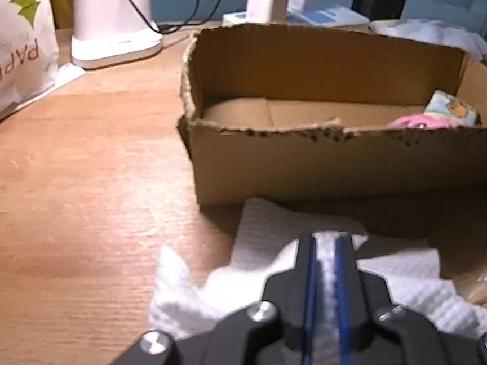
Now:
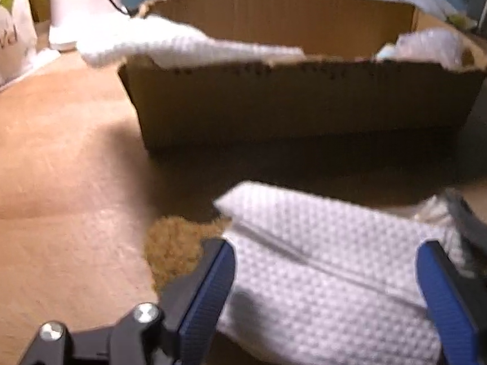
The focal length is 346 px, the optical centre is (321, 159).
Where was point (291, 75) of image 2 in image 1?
[369, 141]
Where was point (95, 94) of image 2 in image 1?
[129, 127]
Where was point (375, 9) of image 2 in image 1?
[427, 54]
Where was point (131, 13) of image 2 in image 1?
[163, 31]
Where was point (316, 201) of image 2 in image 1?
[403, 286]
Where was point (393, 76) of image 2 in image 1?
[462, 142]
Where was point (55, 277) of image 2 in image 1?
[106, 350]
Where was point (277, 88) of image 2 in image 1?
[351, 153]
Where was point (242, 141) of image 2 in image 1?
[301, 198]
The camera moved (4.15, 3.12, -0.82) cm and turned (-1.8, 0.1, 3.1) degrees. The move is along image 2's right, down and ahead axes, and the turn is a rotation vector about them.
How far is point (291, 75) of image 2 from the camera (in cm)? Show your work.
Same point in image 1: (369, 141)
Lens distortion: small
Corrected for the turn = (369, 141) rotated by (1.8, -0.1, -3.1) degrees = (367, 128)
Shift in x = 367 − 291 = 76 px
Pixels from centre = 367 − 321 = 46 px
Depth = (focal length × move right − pixels from centre × move ahead) ÷ shift = (346 × 4.15 − 46 × (-0.82)) ÷ 76 = (1435.9 − (-37.72)) ÷ 76 = 1473.62 ÷ 76 = 19.4 cm
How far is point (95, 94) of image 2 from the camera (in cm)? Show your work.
Same point in image 1: (129, 127)
Lens distortion: too large to triangulate
Depth by eye ≈ 24.3 cm
